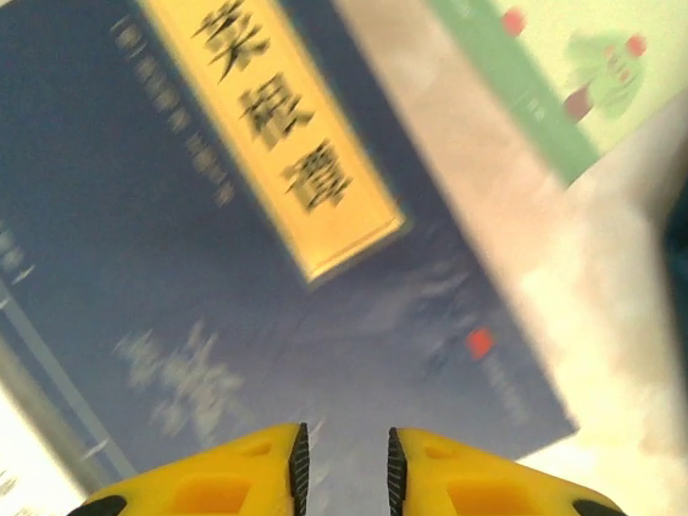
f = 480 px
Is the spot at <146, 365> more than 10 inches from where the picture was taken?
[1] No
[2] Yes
1
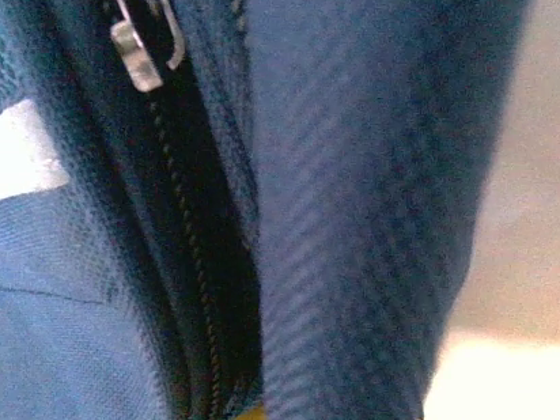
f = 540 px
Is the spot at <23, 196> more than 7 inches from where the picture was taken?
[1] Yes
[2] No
2
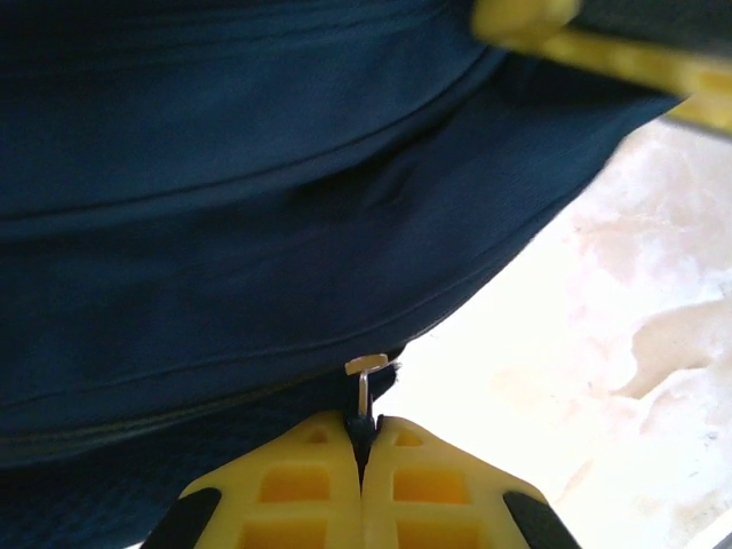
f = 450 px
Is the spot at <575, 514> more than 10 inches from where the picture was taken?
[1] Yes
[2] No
2
